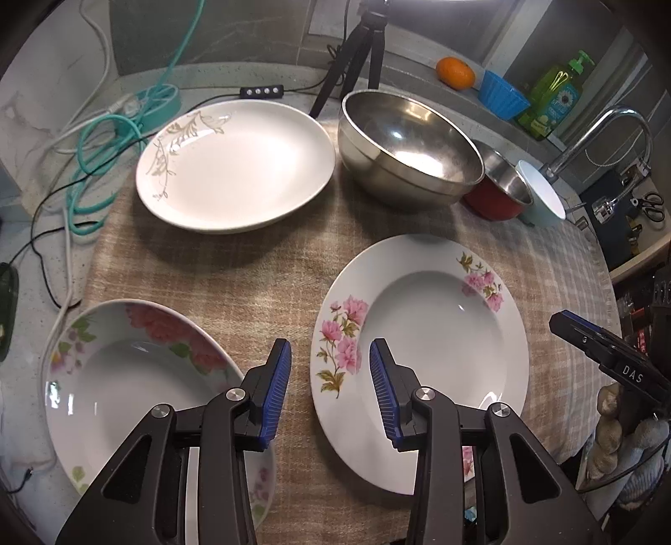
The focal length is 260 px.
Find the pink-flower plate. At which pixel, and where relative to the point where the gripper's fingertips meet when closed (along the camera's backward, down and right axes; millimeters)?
(420,361), offset (-52, 28, 68)

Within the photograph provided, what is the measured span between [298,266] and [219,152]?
0.488 ft

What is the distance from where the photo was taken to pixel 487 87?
12.63 inches

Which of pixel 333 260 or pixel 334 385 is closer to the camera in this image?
pixel 334 385

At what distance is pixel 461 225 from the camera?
9.96 inches

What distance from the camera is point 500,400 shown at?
0.558 feet

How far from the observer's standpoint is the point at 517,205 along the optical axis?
0.220 meters

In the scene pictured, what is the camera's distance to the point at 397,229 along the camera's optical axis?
0.749ft

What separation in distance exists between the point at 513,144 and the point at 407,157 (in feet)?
1.276

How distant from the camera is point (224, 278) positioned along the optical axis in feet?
0.580

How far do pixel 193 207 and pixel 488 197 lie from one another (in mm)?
288

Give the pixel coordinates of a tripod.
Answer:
(357, 55)

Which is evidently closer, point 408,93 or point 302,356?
point 302,356

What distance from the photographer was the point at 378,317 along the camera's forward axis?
7.13 inches

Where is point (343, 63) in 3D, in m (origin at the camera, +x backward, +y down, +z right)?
(-0.241, -0.272, 0.016)

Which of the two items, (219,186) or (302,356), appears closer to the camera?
(302,356)

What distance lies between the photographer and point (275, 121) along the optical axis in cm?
23.4

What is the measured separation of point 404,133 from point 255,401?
0.274 metres

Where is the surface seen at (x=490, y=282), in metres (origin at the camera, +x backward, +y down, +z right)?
(-0.204, 0.003, 0.146)
